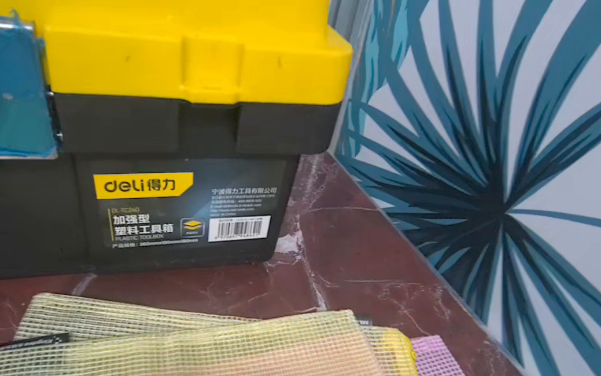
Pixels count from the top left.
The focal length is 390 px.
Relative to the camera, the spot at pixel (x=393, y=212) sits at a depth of 0.466 m.
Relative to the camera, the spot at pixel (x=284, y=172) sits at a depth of 0.250 m.
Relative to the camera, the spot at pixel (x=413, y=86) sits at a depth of 0.429 m.
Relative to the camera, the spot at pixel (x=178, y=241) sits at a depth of 0.252 m.
